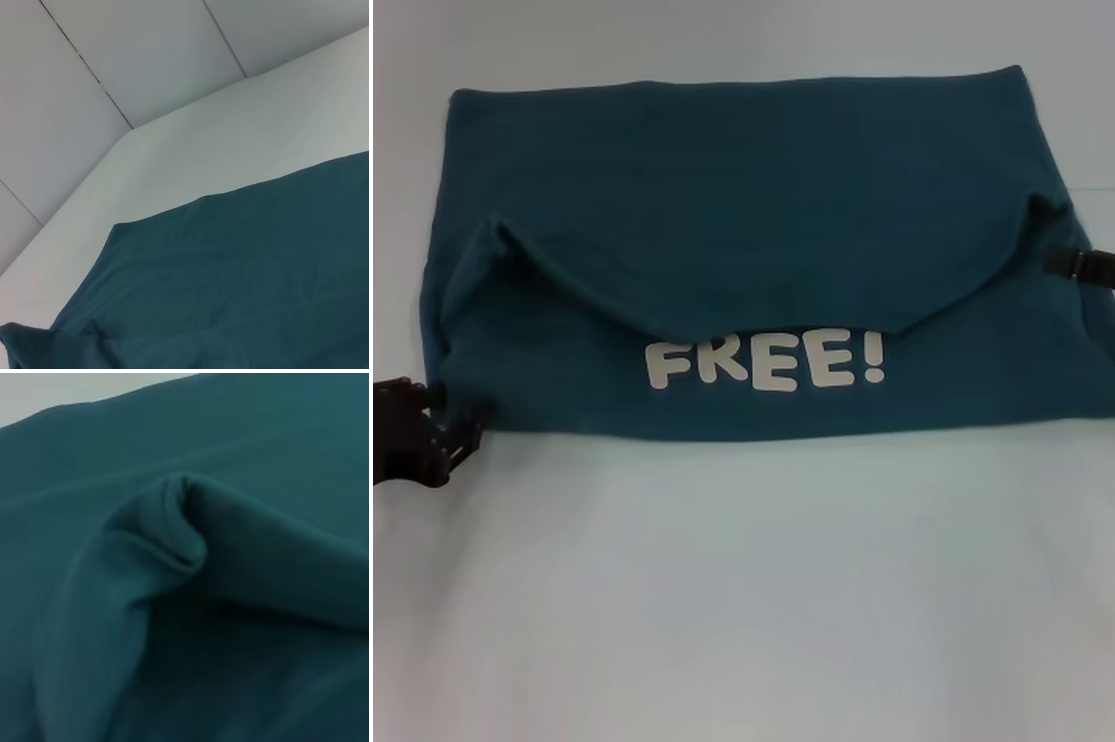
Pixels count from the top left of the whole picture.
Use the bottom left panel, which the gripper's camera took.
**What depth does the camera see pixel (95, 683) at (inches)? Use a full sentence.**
The camera is separated from pixel (95, 683) by 11 inches.

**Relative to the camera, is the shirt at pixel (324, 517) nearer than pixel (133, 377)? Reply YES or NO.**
YES.

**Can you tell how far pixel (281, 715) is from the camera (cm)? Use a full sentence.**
Pixel (281, 715) has a depth from the camera of 29 centimeters.

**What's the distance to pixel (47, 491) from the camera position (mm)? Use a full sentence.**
Pixel (47, 491) is at a depth of 446 millimeters.

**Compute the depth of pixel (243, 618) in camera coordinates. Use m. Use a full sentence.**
The range from the camera to pixel (243, 618) is 0.33 meters.

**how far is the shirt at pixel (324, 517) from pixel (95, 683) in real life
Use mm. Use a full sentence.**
From pixel (95, 683) to the shirt at pixel (324, 517) it is 171 millimeters.

